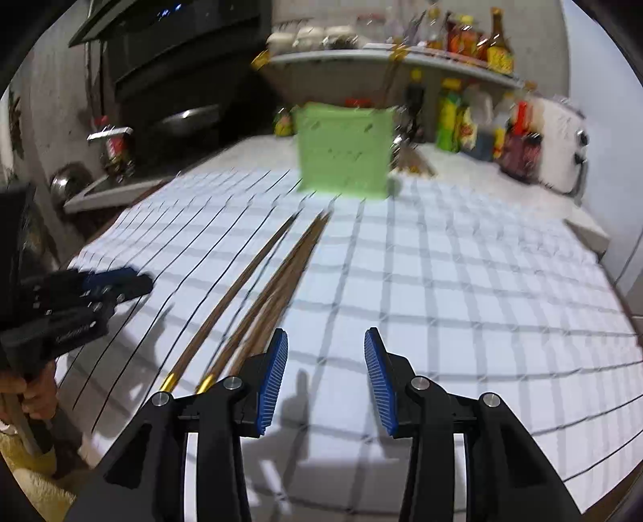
**Is the point at column 353, row 178 farther from the camera than the point at column 438, row 132?**
No

**Next: depth of the point at column 449, row 231 minus depth of the point at column 472, row 458. Give it in millimeters. Leave out the unit.**
230

**Give me the depth of the point at column 172, row 428. Give it in millimeters. Leave out the unit.**
54

**How far into the scene is the point at column 236, row 143, counting from the camera? Give it in millimeters. Leave out the unit.**
745

**Checking: how far is the point at column 363, row 132 from my camera right now? Give it in millimeters. Leave out the unit.**
280

